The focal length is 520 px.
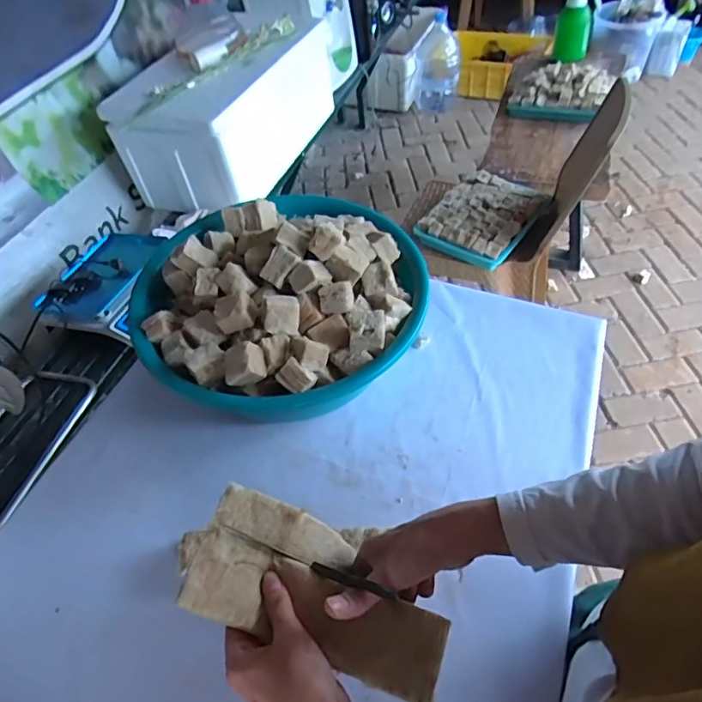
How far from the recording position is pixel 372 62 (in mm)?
2347

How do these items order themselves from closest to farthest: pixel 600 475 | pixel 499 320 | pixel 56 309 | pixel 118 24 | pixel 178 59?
1. pixel 600 475
2. pixel 499 320
3. pixel 56 309
4. pixel 178 59
5. pixel 118 24

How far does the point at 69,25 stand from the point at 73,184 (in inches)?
18.24

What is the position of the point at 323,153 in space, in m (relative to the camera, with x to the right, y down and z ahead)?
(-0.142, -1.008, 2.629)

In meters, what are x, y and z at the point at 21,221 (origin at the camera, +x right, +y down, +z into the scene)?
(-0.936, -0.367, 1.465)

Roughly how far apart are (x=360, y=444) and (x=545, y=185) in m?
1.246

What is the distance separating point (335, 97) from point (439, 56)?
0.887 m

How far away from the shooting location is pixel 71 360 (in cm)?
130.9

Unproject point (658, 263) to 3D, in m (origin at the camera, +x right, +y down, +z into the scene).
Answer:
(1.099, -0.314, 1.843)

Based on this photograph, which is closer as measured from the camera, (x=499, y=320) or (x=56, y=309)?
(x=499, y=320)

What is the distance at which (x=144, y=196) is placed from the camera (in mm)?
1703

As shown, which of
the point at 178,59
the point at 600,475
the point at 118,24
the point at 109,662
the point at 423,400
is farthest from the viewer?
the point at 118,24

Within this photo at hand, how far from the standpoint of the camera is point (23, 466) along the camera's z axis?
114.9 cm

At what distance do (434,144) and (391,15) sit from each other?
58.2 centimetres

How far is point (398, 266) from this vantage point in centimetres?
64.4

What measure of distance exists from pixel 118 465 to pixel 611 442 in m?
1.311

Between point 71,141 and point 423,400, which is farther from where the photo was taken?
point 71,141

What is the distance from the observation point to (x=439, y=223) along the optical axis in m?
1.382

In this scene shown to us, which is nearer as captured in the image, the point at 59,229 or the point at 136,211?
the point at 59,229

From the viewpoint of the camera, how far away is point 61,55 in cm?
152.0

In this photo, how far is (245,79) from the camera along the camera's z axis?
1583mm

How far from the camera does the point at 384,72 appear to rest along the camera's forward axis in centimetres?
251.3

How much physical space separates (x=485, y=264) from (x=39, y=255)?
4.173 feet
